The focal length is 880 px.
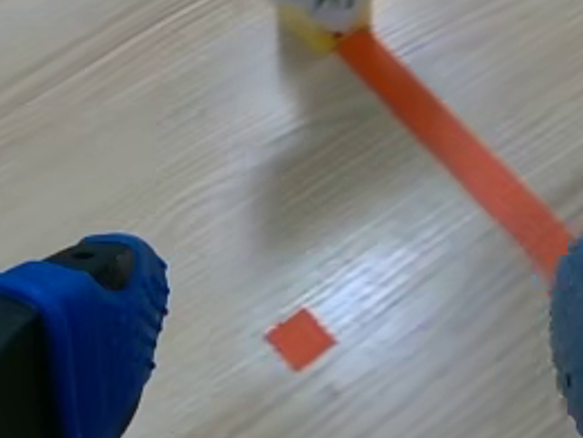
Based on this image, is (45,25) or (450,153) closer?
(450,153)

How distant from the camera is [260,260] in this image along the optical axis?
13.96 inches

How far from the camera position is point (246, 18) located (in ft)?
1.38

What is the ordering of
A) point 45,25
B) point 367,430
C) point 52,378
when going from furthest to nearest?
point 45,25
point 367,430
point 52,378

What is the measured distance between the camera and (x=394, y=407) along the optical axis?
31.9 cm

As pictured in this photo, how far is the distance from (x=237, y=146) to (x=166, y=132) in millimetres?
34

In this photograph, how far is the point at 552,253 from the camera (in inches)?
13.50

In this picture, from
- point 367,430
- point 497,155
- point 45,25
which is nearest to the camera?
point 367,430

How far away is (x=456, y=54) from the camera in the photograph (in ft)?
1.30

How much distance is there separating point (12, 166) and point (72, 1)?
0.10 metres

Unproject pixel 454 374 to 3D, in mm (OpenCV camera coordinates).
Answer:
(60, 57, 323)

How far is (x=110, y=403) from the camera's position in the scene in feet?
0.40

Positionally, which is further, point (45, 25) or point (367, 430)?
point (45, 25)

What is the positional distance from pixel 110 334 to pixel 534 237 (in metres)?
0.26

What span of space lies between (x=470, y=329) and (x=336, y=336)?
0.05 m

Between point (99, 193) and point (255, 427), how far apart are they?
126mm

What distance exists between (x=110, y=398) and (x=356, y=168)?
0.26m

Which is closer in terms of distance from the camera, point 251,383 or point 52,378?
point 52,378

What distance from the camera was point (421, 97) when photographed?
0.39 metres

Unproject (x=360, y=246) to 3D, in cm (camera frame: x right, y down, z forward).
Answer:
(2.8, 1.1, 35.3)

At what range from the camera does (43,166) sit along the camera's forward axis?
389mm

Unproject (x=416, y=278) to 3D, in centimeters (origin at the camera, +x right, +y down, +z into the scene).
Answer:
(4.9, 2.3, 34.3)

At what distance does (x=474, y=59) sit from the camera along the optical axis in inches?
15.54
